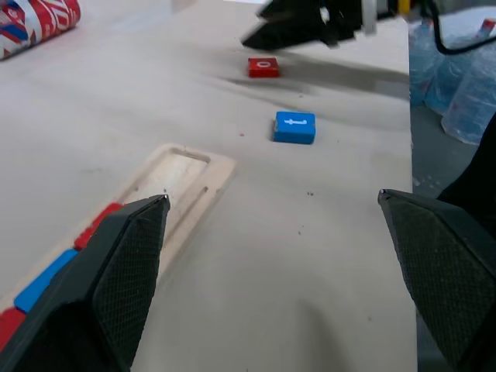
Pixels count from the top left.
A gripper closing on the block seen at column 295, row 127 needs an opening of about 3 centimetres.
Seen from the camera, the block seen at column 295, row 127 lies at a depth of 23 centimetres.
